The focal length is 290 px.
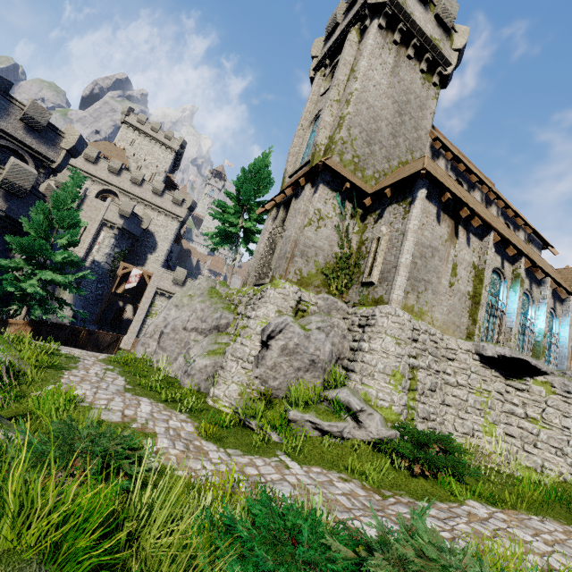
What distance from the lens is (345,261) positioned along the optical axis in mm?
13484

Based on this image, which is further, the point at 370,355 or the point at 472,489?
the point at 370,355

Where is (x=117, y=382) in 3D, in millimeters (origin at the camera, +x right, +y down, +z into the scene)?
(-5338, 3044, 9062)

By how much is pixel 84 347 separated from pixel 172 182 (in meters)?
49.1

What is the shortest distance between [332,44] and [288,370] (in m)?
21.0

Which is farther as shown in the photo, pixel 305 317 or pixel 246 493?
pixel 305 317

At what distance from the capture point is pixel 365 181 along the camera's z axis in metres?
14.6

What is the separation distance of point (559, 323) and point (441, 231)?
39.0ft

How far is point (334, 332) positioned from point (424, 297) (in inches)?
166

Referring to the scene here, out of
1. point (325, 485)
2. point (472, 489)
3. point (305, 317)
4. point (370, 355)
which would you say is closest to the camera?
point (325, 485)

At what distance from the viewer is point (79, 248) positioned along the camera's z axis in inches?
1382

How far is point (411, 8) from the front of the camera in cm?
1631

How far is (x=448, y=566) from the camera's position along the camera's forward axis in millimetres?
2479

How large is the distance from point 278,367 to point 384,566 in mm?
6986

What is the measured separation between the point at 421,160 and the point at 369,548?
50.1 feet

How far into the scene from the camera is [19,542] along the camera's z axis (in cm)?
215

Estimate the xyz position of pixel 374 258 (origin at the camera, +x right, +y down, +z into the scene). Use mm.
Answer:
(3865, -1185, 12430)

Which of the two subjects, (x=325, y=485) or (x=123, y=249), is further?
(x=123, y=249)

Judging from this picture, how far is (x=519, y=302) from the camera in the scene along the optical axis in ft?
47.2

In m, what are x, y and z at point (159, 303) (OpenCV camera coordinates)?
(-16.39, 2.26, 37.06)

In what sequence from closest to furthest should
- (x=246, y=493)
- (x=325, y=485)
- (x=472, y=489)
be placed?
(x=246, y=493)
(x=325, y=485)
(x=472, y=489)

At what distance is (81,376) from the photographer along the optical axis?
8453 millimetres

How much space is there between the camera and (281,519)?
347cm
